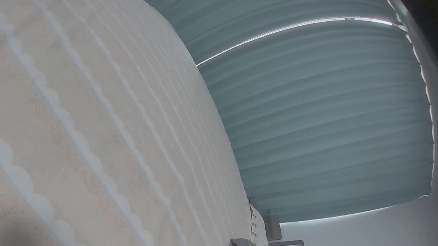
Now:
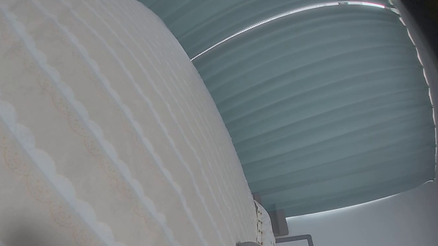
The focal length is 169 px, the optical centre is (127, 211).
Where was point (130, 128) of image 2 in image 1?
[144, 123]
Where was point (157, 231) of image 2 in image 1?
[163, 211]
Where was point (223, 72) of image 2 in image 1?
[227, 79]
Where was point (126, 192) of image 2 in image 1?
[140, 175]
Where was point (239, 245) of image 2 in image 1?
[232, 241]
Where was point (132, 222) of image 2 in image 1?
[144, 200]
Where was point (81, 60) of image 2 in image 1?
[106, 62]
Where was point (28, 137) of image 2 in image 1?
[68, 120]
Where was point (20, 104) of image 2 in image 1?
[62, 93]
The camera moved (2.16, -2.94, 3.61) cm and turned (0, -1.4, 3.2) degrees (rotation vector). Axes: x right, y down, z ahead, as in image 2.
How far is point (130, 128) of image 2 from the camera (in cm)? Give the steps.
In image 1: (144, 123)
Lens distortion: too large to triangulate
Depth: about 22.1 cm
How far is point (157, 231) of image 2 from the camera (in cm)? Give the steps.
In image 1: (163, 211)
Lens distortion: small
With the camera's turn undone = (163, 211) rotated by (0, 1.4, -3.2) degrees = (167, 209)
Parallax in y = 209 - 231 = -22 px
Pixels from centre = 209 - 211 = -2 px
Depth = (focal length * move down - pixels from centre * move ahead) / parallax = (169 * (-2.94) - (-2) * 3.61) / (-22) = (-496.86 - (-7.22)) / (-22) = -489.64 / (-22) = 22.3 cm
